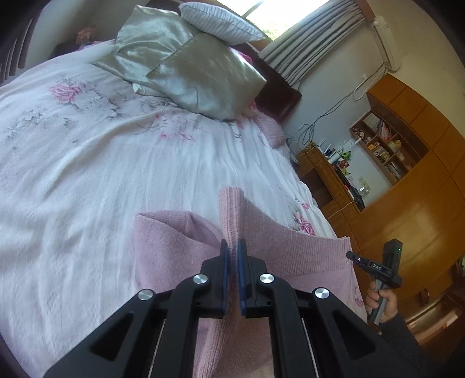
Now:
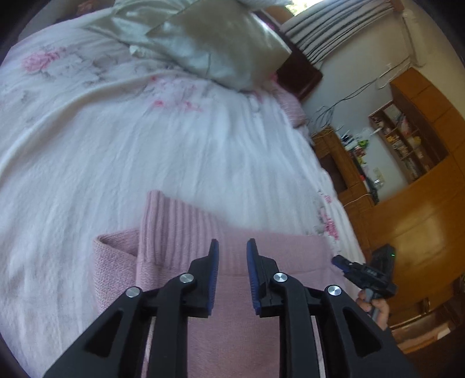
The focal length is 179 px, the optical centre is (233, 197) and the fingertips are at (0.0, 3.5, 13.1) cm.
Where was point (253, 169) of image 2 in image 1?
[233, 181]
